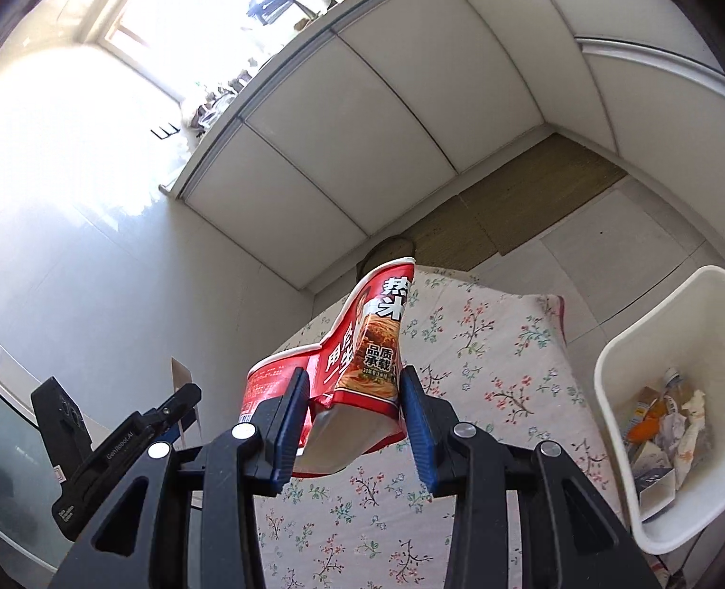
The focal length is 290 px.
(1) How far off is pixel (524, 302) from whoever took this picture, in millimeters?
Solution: ~318 millimeters
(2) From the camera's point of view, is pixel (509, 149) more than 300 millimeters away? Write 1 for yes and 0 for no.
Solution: 1
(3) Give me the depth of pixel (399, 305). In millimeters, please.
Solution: ~125 millimeters
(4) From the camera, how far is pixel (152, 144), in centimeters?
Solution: ~90.0 centimeters
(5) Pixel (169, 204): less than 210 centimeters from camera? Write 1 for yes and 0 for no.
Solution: 1
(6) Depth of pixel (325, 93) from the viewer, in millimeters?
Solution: ~722 millimeters
